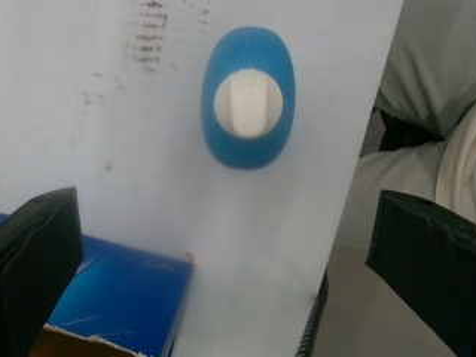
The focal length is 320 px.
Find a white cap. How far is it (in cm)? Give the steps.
Position in the image: (247, 100)
Opposite edges: (214, 103), (281, 103)
Size in the image = 281 - 214 = 67 px
Actual size ≈ 3.2 cm
Distance from the camera = focal length * actual size / size in the image = 320 * 3.2 / 67 = 15.3 cm
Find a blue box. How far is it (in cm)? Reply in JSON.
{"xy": [118, 311], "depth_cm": 25.9}
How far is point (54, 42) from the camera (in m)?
0.35
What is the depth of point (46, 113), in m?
0.37
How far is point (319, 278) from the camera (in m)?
0.35
